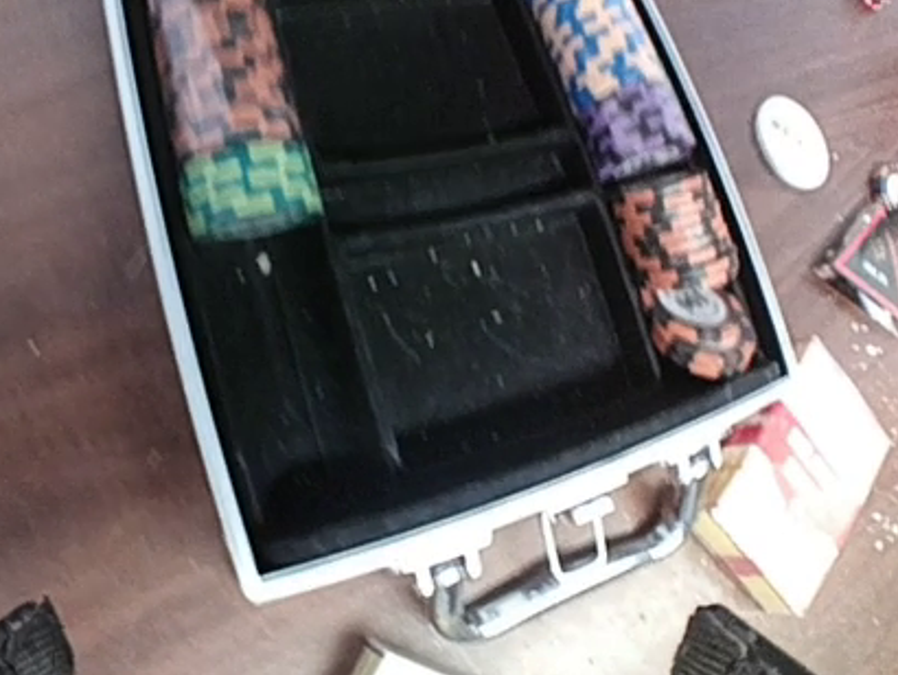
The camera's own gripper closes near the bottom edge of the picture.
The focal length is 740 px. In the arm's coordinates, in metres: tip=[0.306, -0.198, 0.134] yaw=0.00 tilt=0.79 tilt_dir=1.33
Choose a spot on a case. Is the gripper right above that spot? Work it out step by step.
Case: at (397, 402)
Spot straight below the gripper: (291, 596)
Error right in the picture: about 0.035 m
Error up in the picture: about 0.058 m
Picture right, in the arm's axes = (cos(yaw), sin(yaw)) = (cos(0.00), sin(0.00)) = (1.000, 0.000)
Picture up, in the arm's axes = (-sin(yaw), cos(yaw)) = (0.000, 1.000)
Move = error right * picture right + error up * picture up = 0.035 * (1.000, 0.000) + 0.058 * (0.000, 1.000) = (0.035, 0.058) m
New position = tip + move = (0.306, -0.198) + (0.035, 0.058) = (0.341, -0.140) m
Distance to move = sqrt(0.035^2 + 0.058^2) = 0.068 m
Lined up (within 0.02 m)? 0.068 >= 0.02, so no
